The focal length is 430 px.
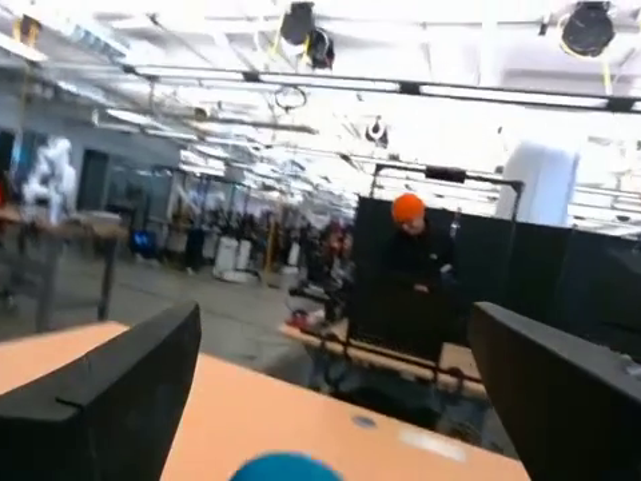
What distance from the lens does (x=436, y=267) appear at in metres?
2.740

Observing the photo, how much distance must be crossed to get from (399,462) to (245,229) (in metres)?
4.503

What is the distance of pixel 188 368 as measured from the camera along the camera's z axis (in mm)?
96

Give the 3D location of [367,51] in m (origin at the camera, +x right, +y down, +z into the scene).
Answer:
(0.438, -1.778, 4.097)

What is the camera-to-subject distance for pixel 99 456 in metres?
0.061

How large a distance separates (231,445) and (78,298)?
9.628 ft

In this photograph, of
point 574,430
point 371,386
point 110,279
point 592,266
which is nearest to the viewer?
point 574,430

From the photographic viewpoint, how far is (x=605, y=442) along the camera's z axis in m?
0.067

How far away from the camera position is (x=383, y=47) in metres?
3.978

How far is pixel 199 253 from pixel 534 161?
12.513 feet

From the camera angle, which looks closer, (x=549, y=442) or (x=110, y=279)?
(x=549, y=442)

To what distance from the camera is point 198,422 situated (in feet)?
3.555

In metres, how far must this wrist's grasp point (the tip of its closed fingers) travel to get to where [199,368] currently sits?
1.456

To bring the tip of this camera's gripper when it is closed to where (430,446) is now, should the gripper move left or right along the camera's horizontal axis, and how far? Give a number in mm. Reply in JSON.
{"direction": "right", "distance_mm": 306}

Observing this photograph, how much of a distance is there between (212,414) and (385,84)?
2735mm

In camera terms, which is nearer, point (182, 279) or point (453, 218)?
point (453, 218)

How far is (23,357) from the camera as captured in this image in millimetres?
1213

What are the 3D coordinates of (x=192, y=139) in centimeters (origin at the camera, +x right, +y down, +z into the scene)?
(-157.9, -124.4, 523.5)

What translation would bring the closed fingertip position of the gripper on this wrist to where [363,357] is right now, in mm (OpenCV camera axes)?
(242, 655, 2399)

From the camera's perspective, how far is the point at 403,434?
1.276 meters

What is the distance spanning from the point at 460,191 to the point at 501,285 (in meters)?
0.979

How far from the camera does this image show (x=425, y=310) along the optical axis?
103.31 inches

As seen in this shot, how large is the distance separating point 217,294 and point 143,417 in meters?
4.802

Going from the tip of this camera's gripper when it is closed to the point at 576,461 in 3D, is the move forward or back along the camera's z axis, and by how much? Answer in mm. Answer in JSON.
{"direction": "back", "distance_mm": 37}

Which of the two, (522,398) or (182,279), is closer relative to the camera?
(522,398)

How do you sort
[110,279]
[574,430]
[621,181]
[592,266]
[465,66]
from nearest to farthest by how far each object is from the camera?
[574,430] < [592,266] < [110,279] < [465,66] < [621,181]

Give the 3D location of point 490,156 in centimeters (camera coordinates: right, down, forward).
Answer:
(193.2, -95.3, 505.9)
